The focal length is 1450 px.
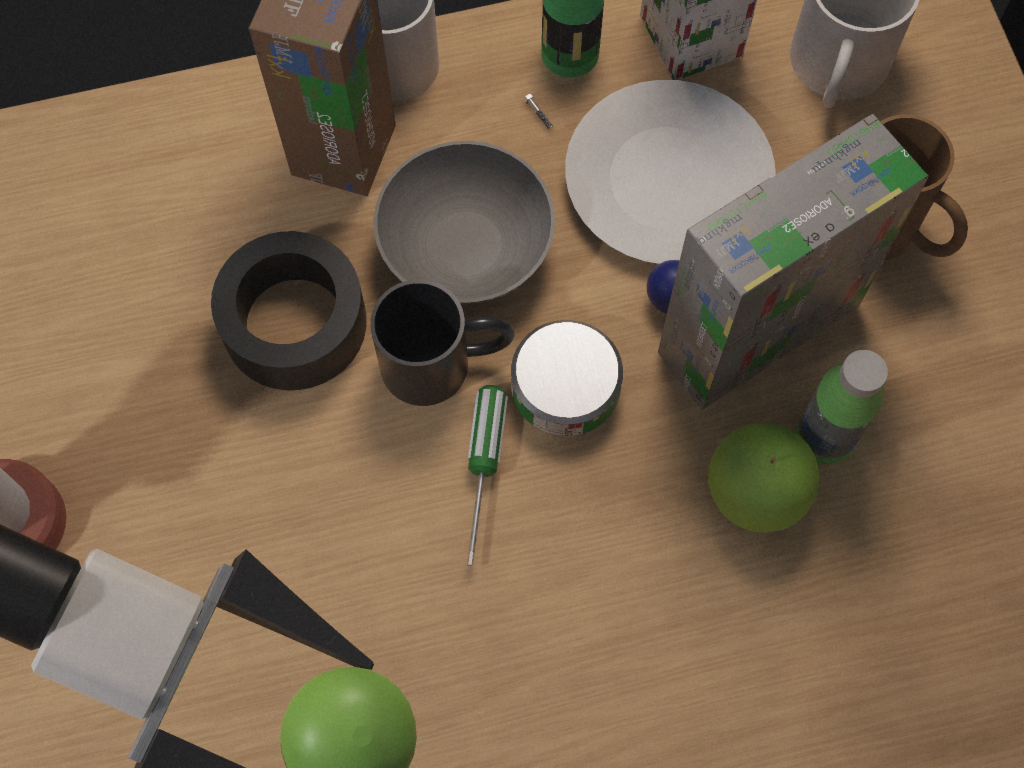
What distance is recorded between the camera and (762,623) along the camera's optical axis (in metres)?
1.06

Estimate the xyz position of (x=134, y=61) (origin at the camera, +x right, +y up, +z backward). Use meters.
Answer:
(-0.572, 0.489, -2.201)

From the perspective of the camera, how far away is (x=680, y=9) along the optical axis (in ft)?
3.75

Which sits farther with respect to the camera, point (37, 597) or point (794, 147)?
point (794, 147)

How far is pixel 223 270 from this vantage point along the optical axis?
3.637 ft

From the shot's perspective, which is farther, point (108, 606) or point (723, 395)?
point (723, 395)

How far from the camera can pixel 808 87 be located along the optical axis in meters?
1.22

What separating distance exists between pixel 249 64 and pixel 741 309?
1.703 ft

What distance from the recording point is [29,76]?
7.190 ft

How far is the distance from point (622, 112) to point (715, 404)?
10.29 inches

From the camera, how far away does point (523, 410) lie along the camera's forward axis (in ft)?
3.60

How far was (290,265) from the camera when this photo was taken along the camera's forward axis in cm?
113.4

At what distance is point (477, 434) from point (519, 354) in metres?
0.07

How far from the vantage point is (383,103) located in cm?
114.9

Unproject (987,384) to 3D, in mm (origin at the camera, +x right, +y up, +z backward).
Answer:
(369, 0, -1125)

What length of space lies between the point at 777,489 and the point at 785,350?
142 mm

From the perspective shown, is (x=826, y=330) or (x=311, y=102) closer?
(x=311, y=102)
